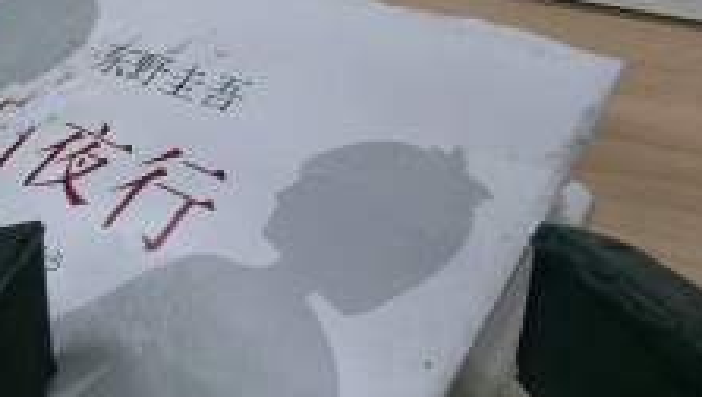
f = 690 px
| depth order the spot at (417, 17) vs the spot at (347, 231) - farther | the spot at (417, 17) |
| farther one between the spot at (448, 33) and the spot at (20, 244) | the spot at (448, 33) |
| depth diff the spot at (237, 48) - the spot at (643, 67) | -0.042m |
